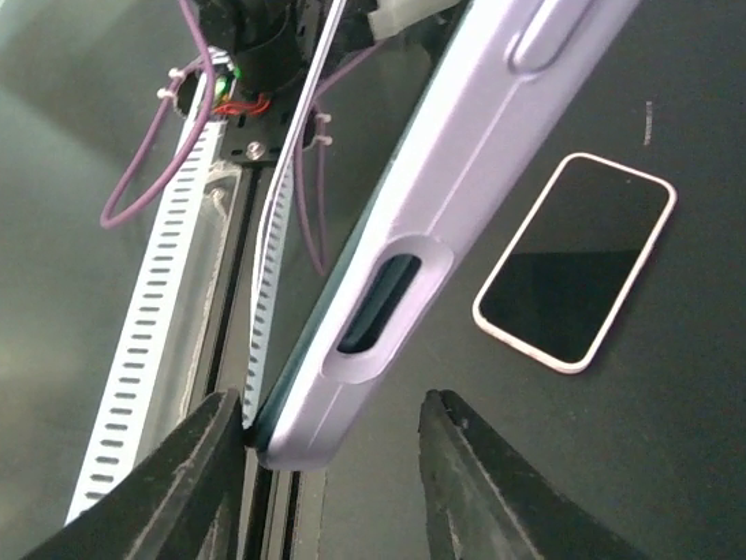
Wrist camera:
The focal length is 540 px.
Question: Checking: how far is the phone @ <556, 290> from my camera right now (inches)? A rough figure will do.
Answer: Seen from the camera, the phone @ <556, 290> lies at a depth of 13 inches.

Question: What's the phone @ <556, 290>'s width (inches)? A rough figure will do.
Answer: For the phone @ <556, 290>, the width is 3 inches.

